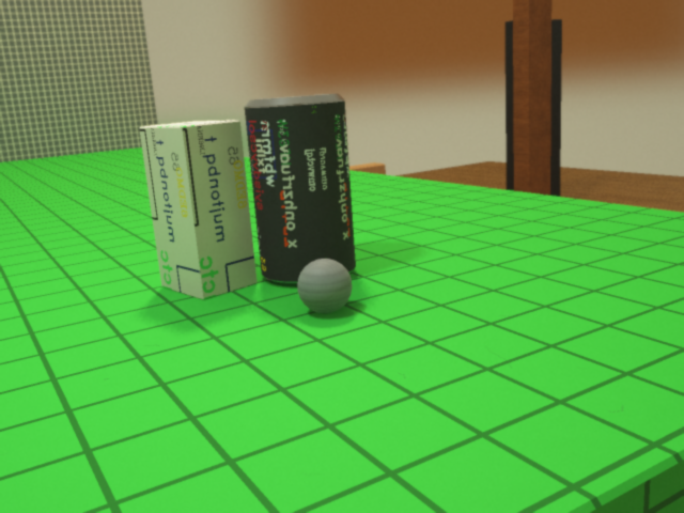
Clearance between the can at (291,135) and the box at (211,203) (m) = 0.005
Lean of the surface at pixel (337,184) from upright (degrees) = 0
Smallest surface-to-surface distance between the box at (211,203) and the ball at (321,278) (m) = 0.068
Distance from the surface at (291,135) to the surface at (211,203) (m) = 0.067
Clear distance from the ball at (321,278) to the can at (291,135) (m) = 0.035
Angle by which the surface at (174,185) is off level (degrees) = 90
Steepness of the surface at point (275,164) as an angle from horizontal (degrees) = 90
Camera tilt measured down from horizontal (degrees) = 14
